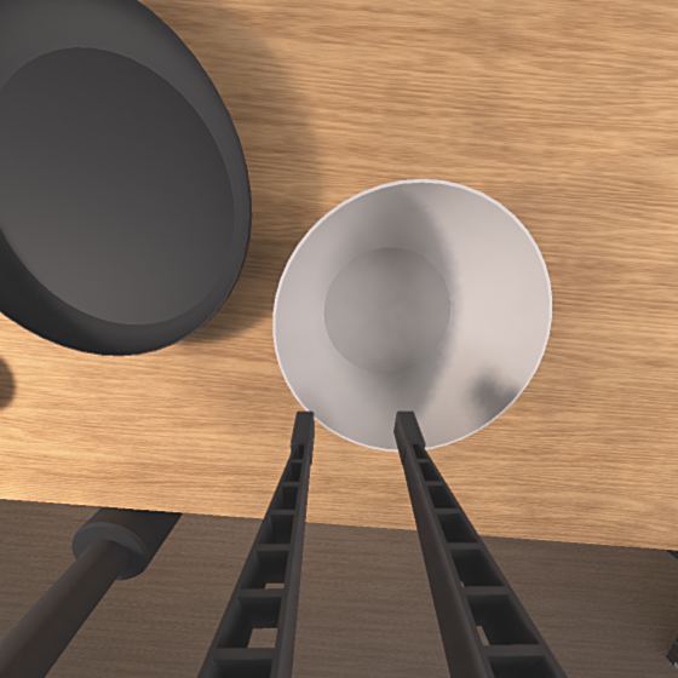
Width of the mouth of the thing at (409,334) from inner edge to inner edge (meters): 0.164 metres
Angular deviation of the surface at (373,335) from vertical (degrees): 90 deg
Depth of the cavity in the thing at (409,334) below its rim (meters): 0.082 metres
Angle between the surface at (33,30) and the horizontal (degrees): 34 deg
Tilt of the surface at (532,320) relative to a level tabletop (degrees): 84 deg
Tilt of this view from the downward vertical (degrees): 15 deg
